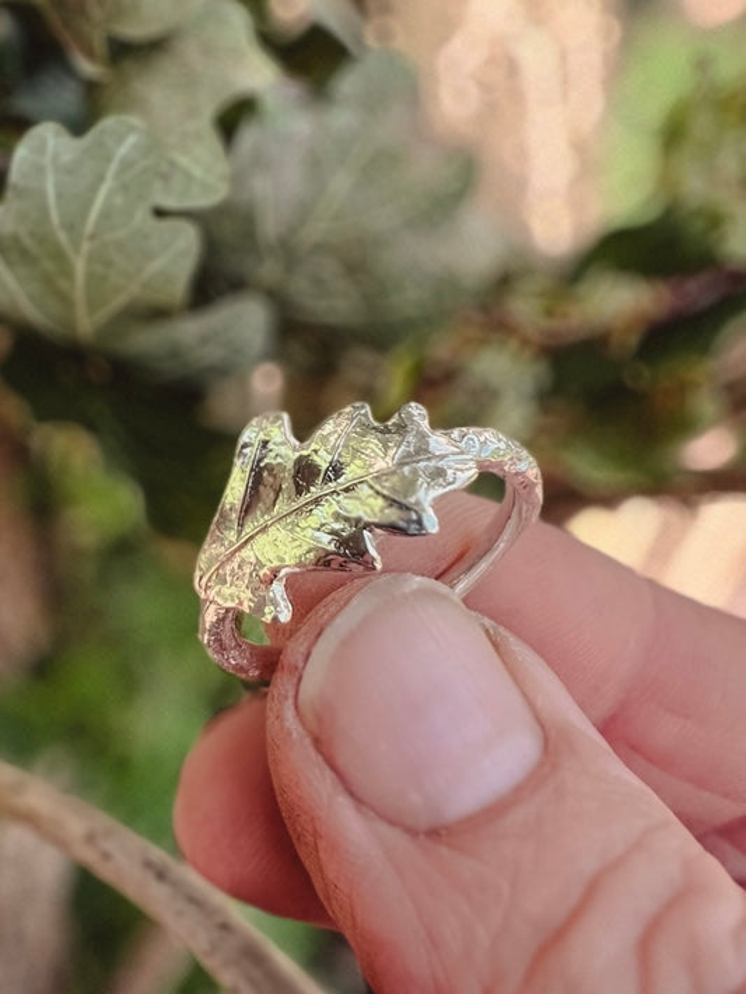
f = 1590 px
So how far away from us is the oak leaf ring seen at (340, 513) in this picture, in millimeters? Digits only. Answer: 90
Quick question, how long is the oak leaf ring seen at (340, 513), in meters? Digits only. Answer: 0.020
